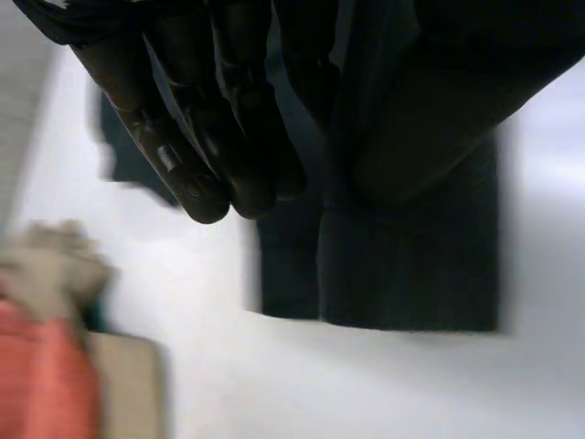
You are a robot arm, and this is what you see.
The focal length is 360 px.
<question>Is the point at 228,300 less than 21 inches out from the lens? Reply YES or NO.</question>
<answer>YES.</answer>
<question>I'd like the distance from the camera to the point at 274,324. Give it in inches.</question>
<answer>~10.0 inches.</answer>
<question>Let me know the depth of the point at 58,57. Give it in inches.</question>
<answer>~23.7 inches.</answer>
<question>Tell me the distance from the viewpoint to the point at 132,390. Give it in inches.</question>
<answer>~11.7 inches.</answer>
